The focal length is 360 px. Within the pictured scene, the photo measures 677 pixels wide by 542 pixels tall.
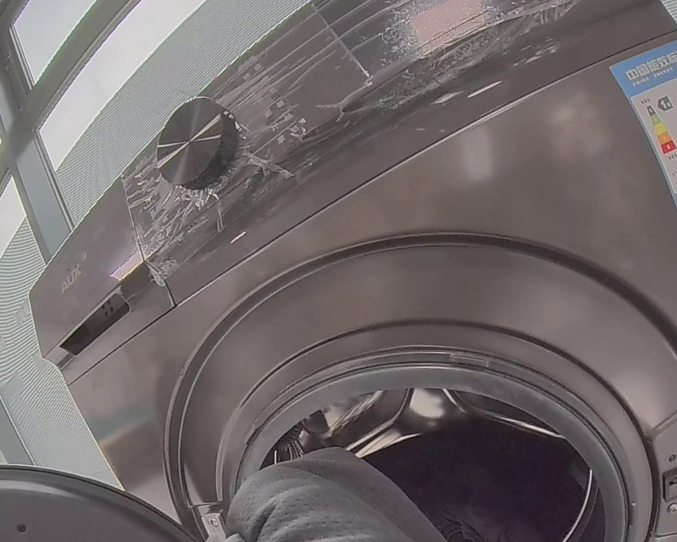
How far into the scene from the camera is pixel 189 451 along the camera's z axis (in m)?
0.271

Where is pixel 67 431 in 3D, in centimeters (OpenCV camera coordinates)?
(-133.3, 76.4, 132.6)

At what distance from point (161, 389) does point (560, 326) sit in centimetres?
29.1

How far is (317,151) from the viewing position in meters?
0.203

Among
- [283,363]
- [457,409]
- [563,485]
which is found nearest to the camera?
[283,363]

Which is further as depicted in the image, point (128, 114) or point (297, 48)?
point (128, 114)

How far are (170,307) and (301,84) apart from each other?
0.577 feet

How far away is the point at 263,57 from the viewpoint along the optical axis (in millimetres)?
214

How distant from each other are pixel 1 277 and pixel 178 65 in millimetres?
1485

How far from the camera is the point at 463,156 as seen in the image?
0.189m

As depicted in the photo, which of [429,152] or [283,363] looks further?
[283,363]

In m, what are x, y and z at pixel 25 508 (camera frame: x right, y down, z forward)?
(-0.247, 0.183, 0.173)

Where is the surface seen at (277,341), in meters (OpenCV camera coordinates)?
(-0.041, 0.047, 0.238)

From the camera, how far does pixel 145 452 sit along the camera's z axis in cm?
28.1

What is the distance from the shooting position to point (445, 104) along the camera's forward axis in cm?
18.7

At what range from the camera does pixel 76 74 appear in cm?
122.5

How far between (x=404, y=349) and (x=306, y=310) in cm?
6.5

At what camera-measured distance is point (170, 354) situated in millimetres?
255

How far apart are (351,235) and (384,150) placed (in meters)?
0.050

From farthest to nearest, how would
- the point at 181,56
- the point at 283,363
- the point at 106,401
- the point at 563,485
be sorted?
the point at 181,56
the point at 563,485
the point at 106,401
the point at 283,363

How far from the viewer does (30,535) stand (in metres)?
0.165

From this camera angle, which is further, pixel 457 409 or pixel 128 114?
pixel 128 114

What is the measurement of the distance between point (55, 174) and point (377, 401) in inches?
65.46
